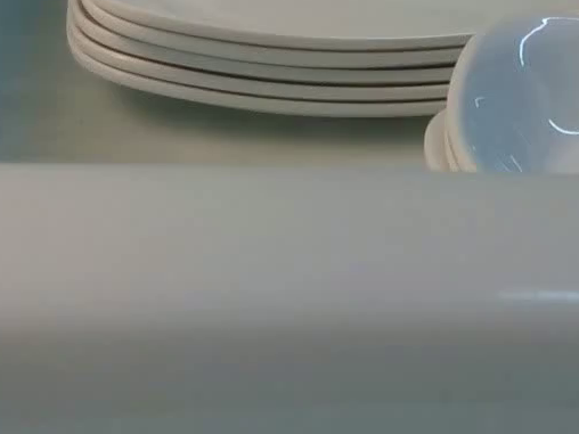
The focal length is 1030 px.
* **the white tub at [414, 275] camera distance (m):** 0.128
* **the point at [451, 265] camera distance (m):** 0.129
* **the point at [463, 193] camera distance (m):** 0.138
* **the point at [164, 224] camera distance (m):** 0.134
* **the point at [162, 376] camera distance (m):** 0.131
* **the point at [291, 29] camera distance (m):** 0.374
